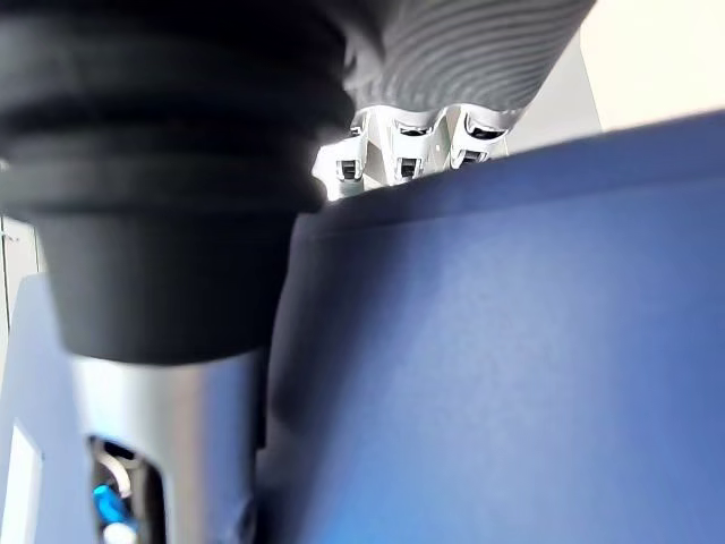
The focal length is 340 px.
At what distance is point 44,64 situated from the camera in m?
0.038

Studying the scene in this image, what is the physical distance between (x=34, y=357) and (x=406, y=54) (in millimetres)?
214

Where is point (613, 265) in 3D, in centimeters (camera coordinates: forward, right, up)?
(4.4, 3.4, 0.3)

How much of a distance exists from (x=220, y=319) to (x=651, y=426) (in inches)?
2.32

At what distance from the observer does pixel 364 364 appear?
0.067 meters

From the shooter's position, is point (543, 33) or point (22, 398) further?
point (22, 398)

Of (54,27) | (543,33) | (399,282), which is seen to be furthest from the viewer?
(543,33)

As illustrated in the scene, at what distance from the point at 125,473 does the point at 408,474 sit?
58 mm

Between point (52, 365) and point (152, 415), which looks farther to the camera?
point (52, 365)

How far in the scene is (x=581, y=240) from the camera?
4.7cm

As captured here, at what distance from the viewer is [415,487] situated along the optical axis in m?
0.079

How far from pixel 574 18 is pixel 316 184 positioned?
0.092 meters

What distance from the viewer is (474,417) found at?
0.073 metres

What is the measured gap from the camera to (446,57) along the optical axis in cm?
9.5

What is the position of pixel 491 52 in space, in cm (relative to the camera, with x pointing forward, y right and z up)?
(9.4, 3.9, 6.5)

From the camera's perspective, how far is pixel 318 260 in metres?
0.074

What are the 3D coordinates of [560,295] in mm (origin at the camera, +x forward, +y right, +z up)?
(48, 29, -1)

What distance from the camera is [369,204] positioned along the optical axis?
0.067 m

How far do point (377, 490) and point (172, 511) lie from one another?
47 mm

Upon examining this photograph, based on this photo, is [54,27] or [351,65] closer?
[54,27]

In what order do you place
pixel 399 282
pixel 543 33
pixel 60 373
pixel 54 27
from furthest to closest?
pixel 60 373 > pixel 543 33 > pixel 399 282 > pixel 54 27

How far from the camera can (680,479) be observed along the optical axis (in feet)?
0.121
